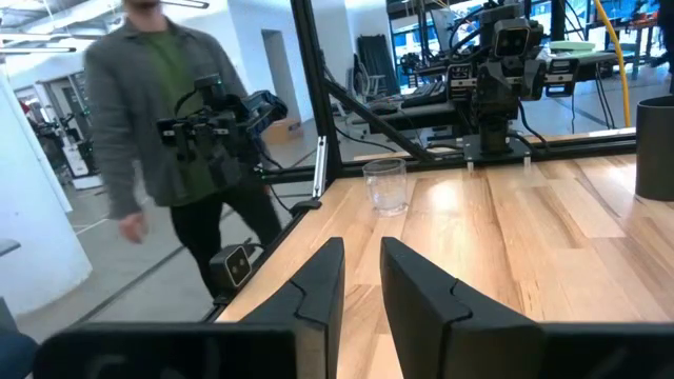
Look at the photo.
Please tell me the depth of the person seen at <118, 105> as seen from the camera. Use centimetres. approx. 95.4 cm
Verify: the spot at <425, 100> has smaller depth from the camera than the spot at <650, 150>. no
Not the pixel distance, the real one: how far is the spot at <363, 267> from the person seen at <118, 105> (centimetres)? approx. 89.0 cm
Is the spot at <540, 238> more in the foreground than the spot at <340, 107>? yes
